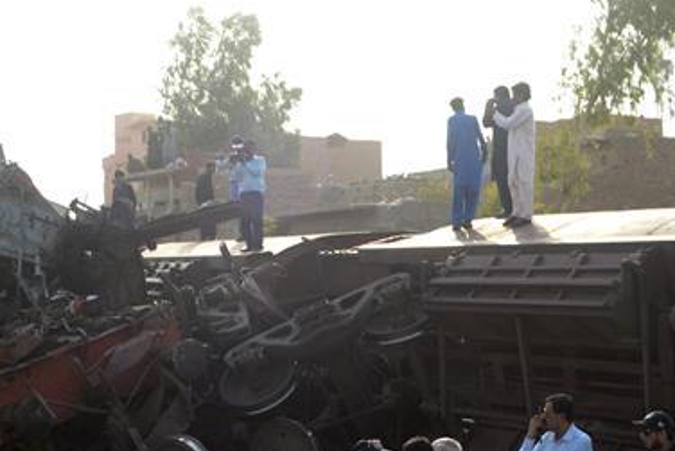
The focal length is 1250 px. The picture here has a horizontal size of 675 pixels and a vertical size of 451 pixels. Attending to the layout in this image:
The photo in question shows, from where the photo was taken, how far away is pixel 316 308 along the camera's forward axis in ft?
42.0

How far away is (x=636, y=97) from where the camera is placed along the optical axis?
3479 cm

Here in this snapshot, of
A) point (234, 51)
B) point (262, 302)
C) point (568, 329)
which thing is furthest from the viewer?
point (234, 51)

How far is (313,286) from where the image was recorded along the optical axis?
1444cm

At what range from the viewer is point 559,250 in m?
11.4

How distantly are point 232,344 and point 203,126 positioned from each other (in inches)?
1683

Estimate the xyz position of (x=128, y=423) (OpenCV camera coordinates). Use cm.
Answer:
(-205, 194, 1215)

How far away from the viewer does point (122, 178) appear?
16027mm

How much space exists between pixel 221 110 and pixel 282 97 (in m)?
2.87

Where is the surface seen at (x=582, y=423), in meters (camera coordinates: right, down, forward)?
(2.17, 1.76, 11.27)

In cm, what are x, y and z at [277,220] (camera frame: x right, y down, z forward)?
(-143, -12, 2957)

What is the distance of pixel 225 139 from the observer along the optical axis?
5473cm

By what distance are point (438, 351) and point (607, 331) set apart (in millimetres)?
2097

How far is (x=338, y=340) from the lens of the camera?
12.3 metres

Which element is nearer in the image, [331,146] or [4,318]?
[4,318]

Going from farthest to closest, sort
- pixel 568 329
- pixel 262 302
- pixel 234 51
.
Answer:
1. pixel 234 51
2. pixel 262 302
3. pixel 568 329

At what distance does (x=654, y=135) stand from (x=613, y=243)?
19.9 metres

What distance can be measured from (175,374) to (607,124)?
80.1 ft

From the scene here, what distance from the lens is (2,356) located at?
39.9ft

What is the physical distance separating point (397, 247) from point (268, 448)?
2767 mm

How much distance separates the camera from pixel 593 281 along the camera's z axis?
418 inches
